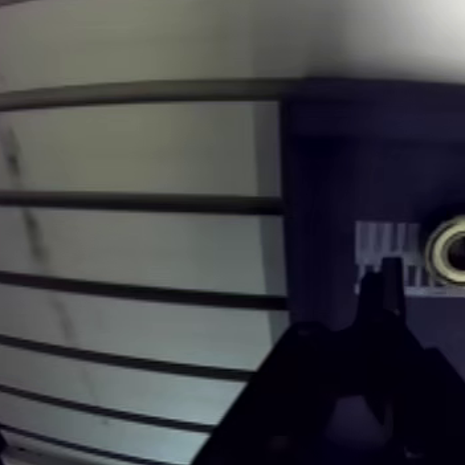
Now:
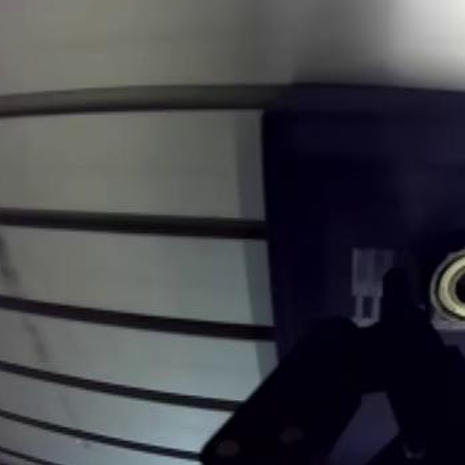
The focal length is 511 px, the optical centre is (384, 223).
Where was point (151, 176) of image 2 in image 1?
[179, 160]
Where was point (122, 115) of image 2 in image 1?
[154, 106]
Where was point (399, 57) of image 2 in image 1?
[395, 55]
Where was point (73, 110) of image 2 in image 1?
[108, 102]
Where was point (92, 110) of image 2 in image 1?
[126, 102]
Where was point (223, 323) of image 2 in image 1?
[239, 295]
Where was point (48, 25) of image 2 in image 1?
[87, 27]
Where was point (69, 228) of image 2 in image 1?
[100, 209]
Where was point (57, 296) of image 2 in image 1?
[85, 273]
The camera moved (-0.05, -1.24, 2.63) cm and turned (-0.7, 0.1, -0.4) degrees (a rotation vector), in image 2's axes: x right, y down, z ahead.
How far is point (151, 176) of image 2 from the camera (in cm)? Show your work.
Match in image 1: (179, 160)
Lens distortion: too large to triangulate
Depth ≈ 17.2 cm
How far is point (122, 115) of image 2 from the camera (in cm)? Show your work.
Match in image 1: (154, 106)
Lens distortion: too large to triangulate
Depth ≈ 16.1 cm
